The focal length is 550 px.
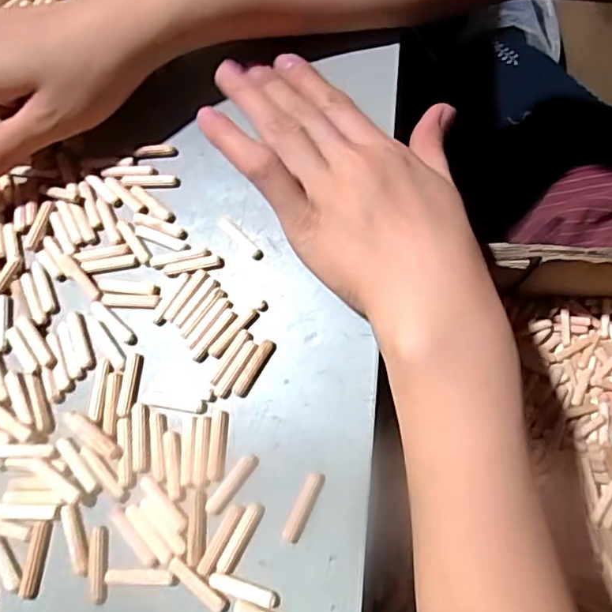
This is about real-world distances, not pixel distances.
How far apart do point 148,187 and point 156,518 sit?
164 mm

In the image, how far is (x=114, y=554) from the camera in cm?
27.2

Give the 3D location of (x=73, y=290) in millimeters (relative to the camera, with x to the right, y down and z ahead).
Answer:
(-118, -11, 304)

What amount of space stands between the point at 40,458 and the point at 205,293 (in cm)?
10.3

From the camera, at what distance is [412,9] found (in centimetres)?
29.3

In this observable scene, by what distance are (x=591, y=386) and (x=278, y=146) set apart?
0.895ft

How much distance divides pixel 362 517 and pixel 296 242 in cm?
12.6

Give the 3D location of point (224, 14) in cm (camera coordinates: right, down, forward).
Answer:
(-4.3, -15.4, 27.7)

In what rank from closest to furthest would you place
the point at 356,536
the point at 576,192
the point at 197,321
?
the point at 356,536 < the point at 197,321 < the point at 576,192

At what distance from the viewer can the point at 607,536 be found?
0.355m

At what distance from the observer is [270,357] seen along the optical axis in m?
0.281

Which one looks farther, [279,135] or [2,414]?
[2,414]

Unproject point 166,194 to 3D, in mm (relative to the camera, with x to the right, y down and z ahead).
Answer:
(-76, -64, 310)

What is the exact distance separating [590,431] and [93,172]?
34.8 centimetres

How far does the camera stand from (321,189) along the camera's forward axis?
0.252 metres

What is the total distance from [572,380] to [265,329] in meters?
0.226

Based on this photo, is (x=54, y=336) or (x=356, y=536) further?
(x=54, y=336)

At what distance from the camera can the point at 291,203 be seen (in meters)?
0.249

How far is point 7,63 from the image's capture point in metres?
0.266

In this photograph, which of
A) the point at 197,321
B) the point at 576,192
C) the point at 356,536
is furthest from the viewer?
the point at 576,192

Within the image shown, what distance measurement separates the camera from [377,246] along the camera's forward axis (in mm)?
236

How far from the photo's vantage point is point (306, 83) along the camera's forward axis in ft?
0.958
